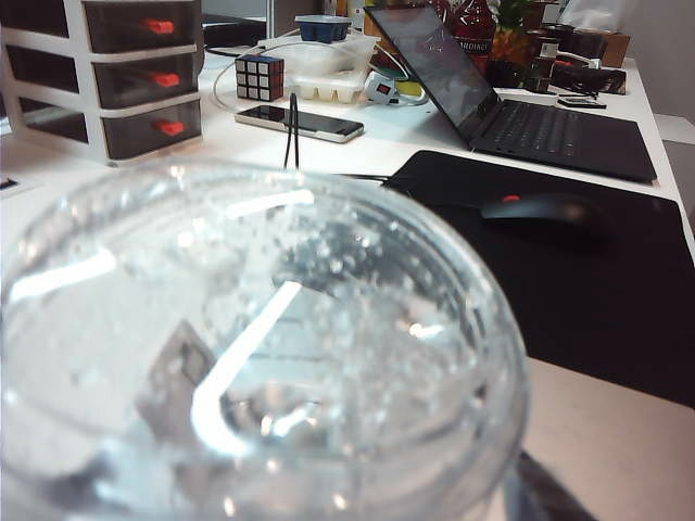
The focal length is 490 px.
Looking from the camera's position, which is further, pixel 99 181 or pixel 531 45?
pixel 531 45

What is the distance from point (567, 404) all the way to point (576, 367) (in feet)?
0.136

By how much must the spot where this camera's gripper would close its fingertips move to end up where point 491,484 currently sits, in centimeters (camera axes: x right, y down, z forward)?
(6.2, 5.0, 10.1)

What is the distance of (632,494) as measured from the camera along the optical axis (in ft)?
0.630

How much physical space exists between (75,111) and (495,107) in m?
0.604

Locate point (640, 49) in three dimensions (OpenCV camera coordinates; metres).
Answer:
(1.068, -0.801, 1.864)

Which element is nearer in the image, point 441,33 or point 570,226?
point 570,226

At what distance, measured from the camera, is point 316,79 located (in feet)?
2.594

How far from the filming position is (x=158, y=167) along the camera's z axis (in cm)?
48.2

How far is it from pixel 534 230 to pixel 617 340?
5.86 inches

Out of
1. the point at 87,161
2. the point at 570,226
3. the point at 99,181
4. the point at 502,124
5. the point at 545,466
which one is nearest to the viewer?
the point at 545,466

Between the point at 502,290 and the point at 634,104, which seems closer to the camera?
the point at 502,290

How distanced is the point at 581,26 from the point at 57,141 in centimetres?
151.6

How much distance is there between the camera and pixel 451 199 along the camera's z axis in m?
0.477

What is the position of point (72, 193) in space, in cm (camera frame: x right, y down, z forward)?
(-24.3, -5.8, 42.3)

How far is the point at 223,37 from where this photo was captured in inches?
49.53

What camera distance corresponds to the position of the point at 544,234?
1.373ft

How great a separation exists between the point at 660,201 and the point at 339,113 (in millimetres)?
439

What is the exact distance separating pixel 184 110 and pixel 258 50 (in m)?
0.343

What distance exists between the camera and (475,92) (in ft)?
2.501

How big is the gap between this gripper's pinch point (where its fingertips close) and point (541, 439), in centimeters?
15.1

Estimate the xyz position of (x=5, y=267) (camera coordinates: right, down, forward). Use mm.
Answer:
(-226, 4, 319)

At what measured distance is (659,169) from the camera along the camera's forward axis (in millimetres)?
614

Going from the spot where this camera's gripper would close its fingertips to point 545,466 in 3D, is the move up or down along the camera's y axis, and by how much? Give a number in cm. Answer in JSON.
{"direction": "down", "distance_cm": 4.4}

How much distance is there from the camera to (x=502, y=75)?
937mm

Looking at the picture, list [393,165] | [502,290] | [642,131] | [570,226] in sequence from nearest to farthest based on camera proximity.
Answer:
[502,290], [570,226], [393,165], [642,131]

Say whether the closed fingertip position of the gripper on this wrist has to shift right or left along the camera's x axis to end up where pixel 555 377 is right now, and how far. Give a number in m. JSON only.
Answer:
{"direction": "right", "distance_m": 0.109}
